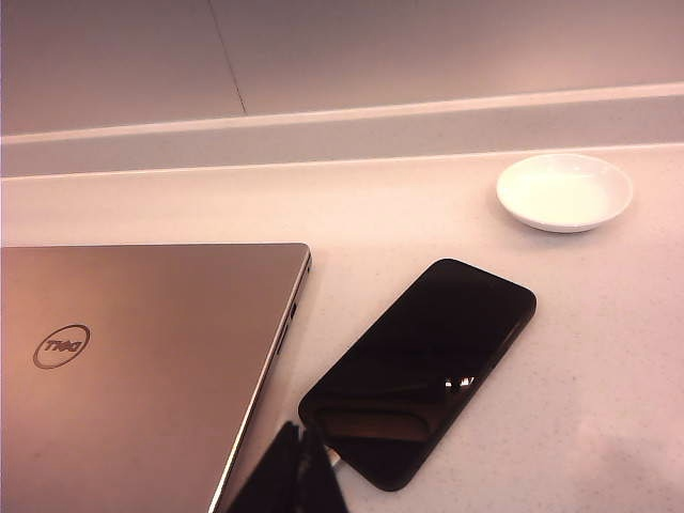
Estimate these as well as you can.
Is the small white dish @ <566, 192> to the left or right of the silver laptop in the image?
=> right
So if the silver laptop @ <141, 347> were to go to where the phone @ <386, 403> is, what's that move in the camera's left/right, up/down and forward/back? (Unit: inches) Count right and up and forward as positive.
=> (+6.6, -0.9, -2.0)
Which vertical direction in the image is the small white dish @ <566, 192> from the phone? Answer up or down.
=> up
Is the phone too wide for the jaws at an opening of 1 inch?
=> yes
